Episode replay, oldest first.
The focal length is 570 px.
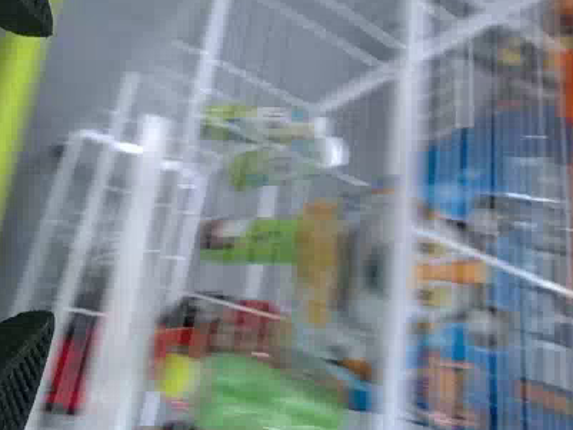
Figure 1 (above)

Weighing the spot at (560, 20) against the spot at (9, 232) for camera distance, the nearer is the spot at (560, 20).
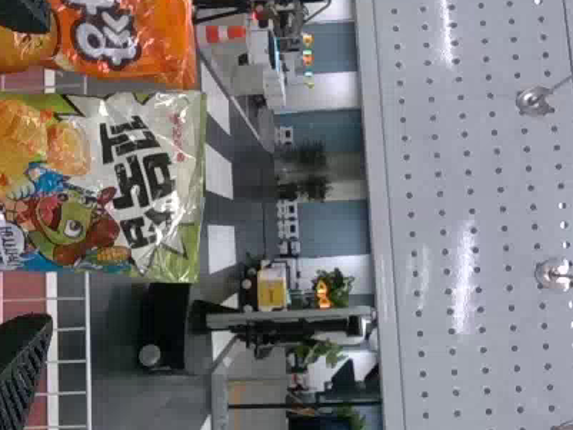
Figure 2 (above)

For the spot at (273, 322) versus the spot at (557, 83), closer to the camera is the spot at (557, 83).
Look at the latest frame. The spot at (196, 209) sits 0.488 metres from the camera.
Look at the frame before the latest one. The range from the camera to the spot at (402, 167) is 0.258 metres.
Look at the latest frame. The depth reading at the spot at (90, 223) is 0.432 metres.
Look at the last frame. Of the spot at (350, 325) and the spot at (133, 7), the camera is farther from the spot at (350, 325).
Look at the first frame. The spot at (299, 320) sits 0.499 metres from the camera.
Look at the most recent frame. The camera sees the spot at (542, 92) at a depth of 0.460 metres.
